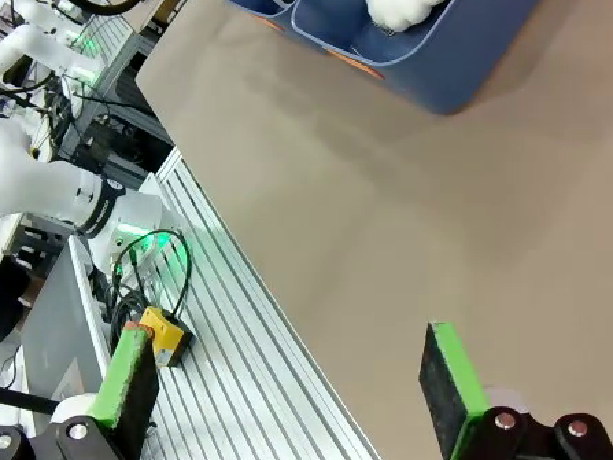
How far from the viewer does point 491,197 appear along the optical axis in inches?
14.88

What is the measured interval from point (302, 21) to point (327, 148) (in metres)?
0.139

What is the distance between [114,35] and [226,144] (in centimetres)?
161.2

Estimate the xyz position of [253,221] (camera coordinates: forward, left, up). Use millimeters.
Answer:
(569, 61, 9)

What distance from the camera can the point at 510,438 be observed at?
92mm

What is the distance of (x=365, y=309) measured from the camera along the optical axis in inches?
16.64

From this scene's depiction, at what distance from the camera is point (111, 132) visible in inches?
94.95

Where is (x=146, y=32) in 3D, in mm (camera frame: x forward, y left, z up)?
(1728, 605, 756)

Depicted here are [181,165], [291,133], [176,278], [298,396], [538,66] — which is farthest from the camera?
[181,165]

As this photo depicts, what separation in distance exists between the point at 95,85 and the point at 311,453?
5.872 ft

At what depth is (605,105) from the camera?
33.0 cm

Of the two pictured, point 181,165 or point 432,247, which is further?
point 181,165

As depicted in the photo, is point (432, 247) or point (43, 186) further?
point (43, 186)

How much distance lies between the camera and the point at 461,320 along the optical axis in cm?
36.1

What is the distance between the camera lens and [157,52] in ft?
3.257

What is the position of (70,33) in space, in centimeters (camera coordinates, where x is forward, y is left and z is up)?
(240.4, 130.2, 109.6)

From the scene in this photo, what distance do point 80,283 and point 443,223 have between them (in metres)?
0.941

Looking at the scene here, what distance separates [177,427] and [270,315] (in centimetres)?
26.0

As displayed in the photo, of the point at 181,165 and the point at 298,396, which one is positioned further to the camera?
the point at 181,165

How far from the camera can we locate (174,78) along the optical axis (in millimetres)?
867

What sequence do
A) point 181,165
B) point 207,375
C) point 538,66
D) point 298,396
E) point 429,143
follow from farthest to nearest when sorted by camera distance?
point 181,165 → point 207,375 → point 298,396 → point 429,143 → point 538,66

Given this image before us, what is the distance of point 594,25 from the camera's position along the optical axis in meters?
0.354

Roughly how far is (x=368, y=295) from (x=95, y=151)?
2167 mm
